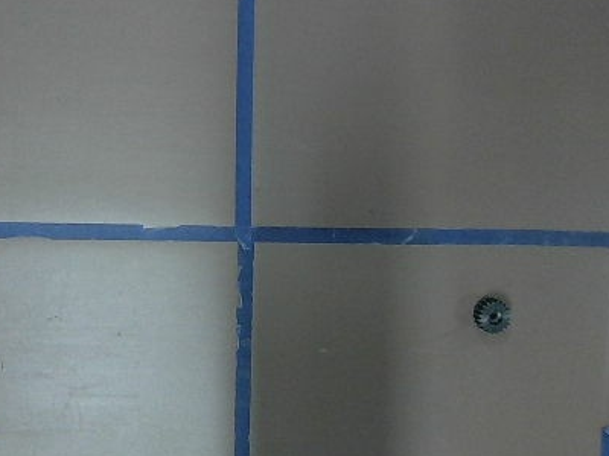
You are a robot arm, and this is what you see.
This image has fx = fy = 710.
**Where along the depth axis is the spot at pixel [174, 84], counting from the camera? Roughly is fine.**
approximately 17 inches

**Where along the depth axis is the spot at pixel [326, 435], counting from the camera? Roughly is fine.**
approximately 18 inches

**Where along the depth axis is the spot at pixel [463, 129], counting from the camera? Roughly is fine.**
approximately 18 inches

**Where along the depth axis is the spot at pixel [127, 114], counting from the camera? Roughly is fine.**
approximately 17 inches

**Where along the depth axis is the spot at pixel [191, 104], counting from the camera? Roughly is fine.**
approximately 17 inches

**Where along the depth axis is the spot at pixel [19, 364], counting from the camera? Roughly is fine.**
approximately 17 inches

